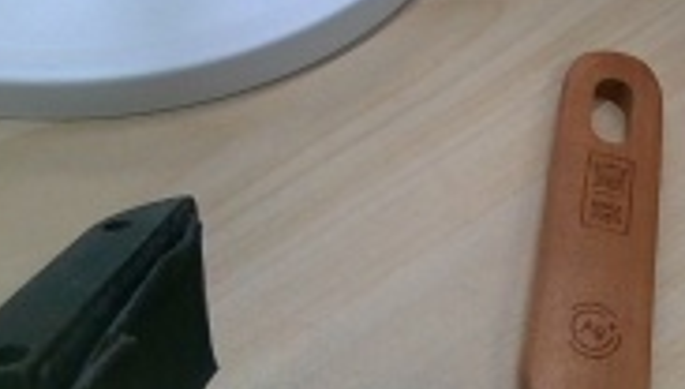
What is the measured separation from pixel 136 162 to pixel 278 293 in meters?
0.046

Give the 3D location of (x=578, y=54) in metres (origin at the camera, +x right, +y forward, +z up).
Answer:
(0.062, 0.207, 0.037)

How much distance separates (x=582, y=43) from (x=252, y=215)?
0.098 meters

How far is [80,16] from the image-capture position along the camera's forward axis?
194mm

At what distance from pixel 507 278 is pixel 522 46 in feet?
0.222

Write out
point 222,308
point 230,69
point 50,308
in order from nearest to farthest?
1. point 50,308
2. point 222,308
3. point 230,69

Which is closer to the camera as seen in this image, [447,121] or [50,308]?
[50,308]

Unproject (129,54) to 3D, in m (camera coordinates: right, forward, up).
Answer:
(-0.047, 0.188, 0.031)

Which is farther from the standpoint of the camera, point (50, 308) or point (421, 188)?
point (421, 188)

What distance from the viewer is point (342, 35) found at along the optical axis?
0.202 meters

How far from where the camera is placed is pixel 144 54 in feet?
0.617

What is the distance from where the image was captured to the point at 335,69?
0.202 m

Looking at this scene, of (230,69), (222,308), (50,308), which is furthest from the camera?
(230,69)

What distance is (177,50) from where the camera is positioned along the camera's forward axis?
0.189 m

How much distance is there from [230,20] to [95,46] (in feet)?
0.100

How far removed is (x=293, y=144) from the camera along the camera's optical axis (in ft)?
0.623

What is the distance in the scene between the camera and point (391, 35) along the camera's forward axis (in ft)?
0.683

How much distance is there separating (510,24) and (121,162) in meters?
0.104

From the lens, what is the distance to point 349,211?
0.180m

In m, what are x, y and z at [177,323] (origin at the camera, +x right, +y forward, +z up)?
(-0.017, 0.090, -0.014)

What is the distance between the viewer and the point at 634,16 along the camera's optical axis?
0.215 meters

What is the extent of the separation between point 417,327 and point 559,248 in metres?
0.034
